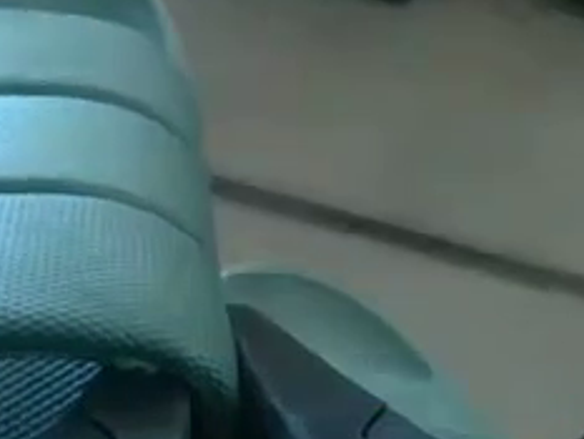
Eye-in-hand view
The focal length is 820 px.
**In terms of distance to the camera, which is greater: point (x=462, y=36) or point (x=329, y=81)?**
point (x=462, y=36)

**How far back from point (x=171, y=324) is point (x=525, y=136) along the optical axis? I need it in meters. Leave out the unit.**
2.17

**Work out how far point (x=241, y=400) is from the camera's viewpoint. I need it in meters. Leave out the unit.**
0.09

**Of point (x=342, y=164) and point (x=334, y=66), which sits deeper in the scene?**
point (x=334, y=66)

